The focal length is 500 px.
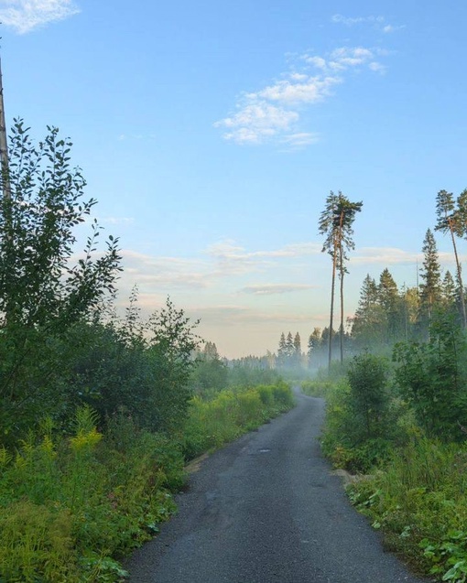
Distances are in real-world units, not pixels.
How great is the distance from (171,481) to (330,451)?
18.7 ft

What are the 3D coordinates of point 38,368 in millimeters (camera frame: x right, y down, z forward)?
(-2614, 1033, 6703)

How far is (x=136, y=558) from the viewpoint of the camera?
6770 millimetres

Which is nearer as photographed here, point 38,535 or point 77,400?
point 38,535

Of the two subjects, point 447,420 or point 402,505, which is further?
point 447,420

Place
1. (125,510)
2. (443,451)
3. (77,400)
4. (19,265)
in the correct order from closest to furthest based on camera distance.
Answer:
(19,265), (125,510), (443,451), (77,400)

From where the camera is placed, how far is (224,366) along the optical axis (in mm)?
40719

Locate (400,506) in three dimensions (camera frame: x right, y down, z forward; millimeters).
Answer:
(2695, 3470, 8047)

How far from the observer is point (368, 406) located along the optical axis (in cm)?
1353

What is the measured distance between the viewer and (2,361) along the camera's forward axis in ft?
20.5

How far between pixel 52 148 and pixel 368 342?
2730 inches

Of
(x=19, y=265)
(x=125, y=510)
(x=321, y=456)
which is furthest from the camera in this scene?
(x=321, y=456)

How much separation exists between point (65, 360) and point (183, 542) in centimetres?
330

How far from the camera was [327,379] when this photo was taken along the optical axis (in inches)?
2137

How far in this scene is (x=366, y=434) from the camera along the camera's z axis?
1346cm

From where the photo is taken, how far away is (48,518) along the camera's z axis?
5.92 metres

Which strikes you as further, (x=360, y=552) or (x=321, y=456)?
(x=321, y=456)

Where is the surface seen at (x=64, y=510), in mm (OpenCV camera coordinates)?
(-2122, 2749, 6270)

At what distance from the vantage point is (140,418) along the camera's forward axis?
534 inches

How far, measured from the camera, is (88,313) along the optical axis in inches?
282

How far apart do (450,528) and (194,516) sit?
435cm

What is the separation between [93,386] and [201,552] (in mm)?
5982

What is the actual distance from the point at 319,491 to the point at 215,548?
13.9 ft
